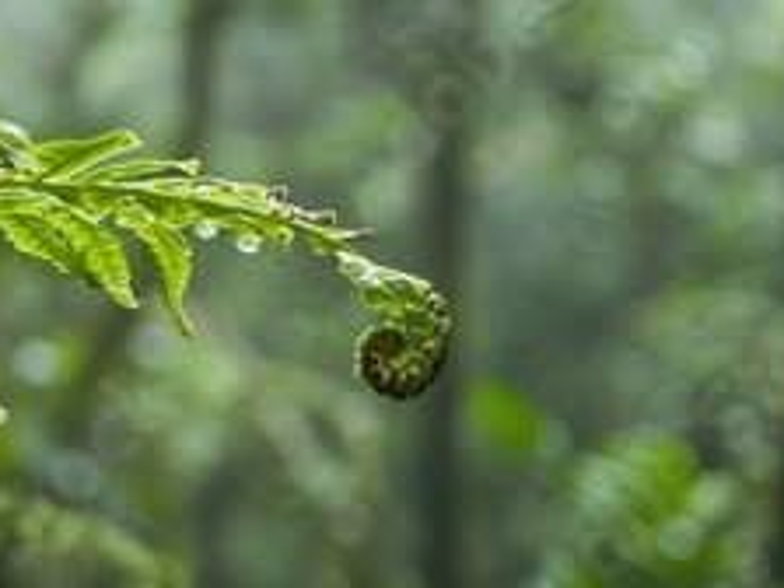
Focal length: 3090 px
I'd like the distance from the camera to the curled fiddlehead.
0.61 m

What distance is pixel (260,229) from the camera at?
0.61 m

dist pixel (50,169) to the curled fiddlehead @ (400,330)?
0.08 m

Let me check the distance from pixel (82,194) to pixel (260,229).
0.04 m

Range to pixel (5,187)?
0.62 m

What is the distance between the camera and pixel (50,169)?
0.62 m

